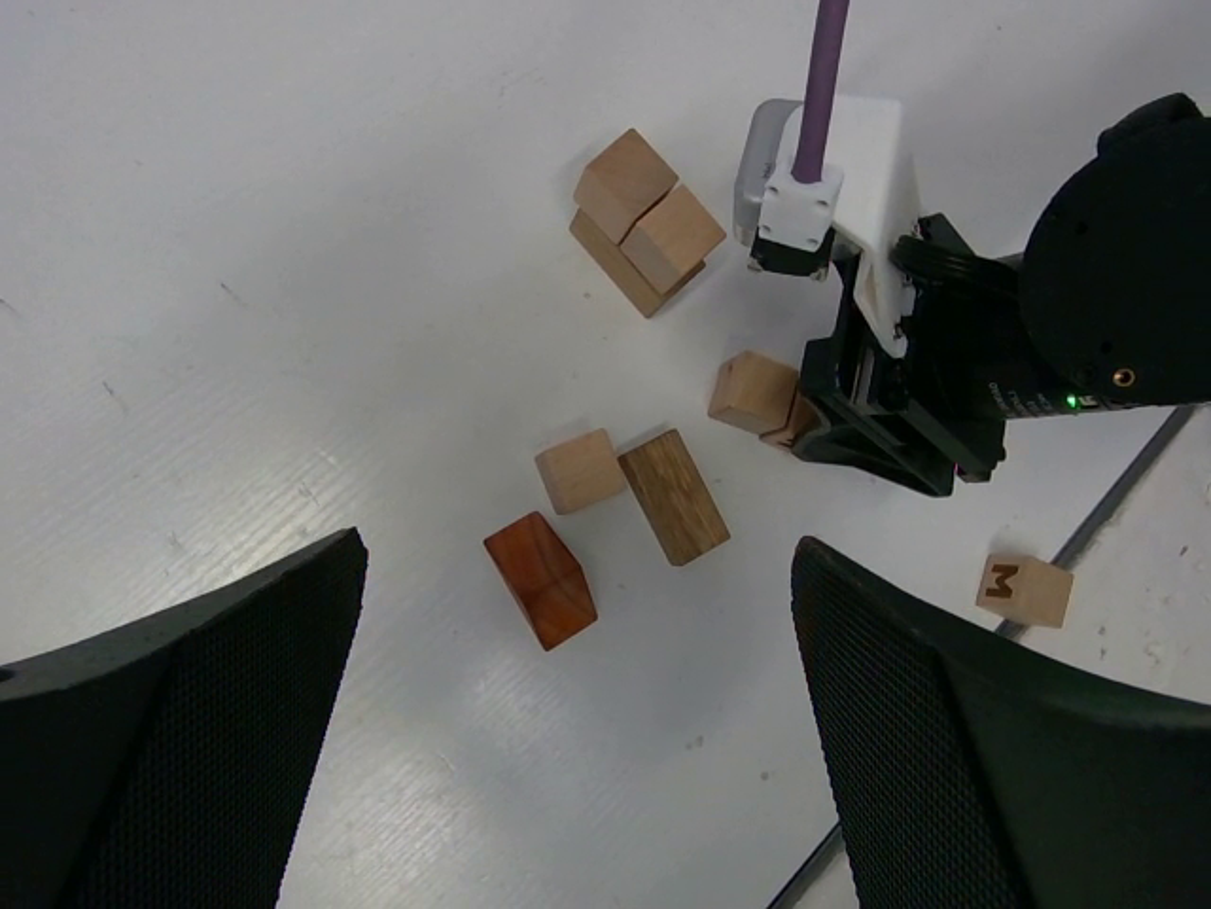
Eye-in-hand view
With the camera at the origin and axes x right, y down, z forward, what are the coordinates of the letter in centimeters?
(21.7, 6.7, 38.0)
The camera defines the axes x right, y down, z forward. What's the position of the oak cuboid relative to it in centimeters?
(3.5, 1.8, 35.2)
